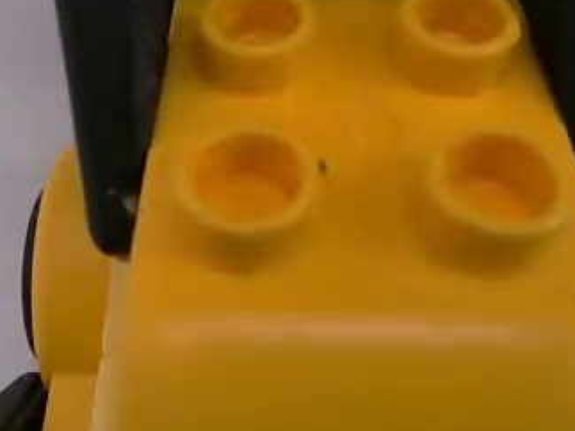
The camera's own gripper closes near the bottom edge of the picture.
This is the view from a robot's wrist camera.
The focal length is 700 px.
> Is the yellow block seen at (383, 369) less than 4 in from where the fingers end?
Yes
